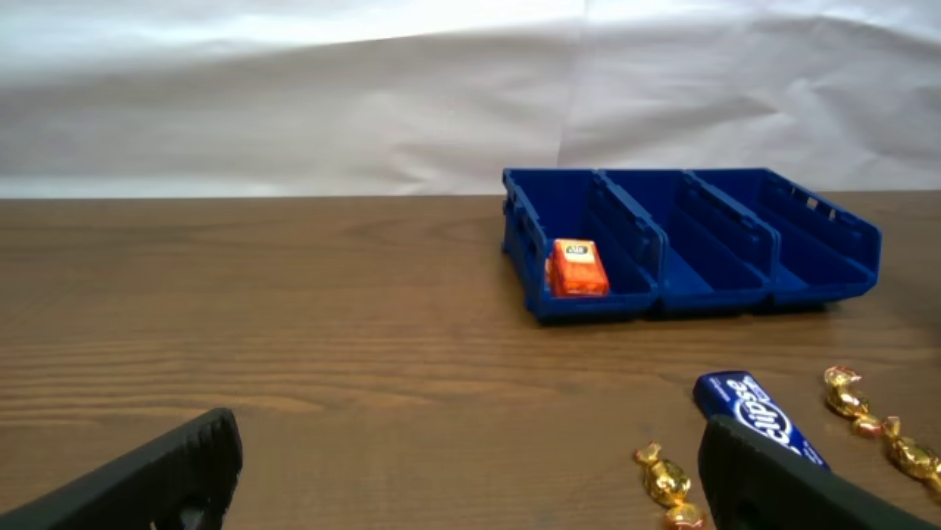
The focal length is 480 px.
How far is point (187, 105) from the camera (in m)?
0.528
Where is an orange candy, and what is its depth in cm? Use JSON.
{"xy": [577, 268], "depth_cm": 39.2}
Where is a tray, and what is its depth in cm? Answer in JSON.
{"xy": [693, 242], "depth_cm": 47.5}
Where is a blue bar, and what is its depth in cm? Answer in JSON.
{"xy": [759, 412], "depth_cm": 29.0}
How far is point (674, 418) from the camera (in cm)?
32.6
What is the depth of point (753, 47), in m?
0.545
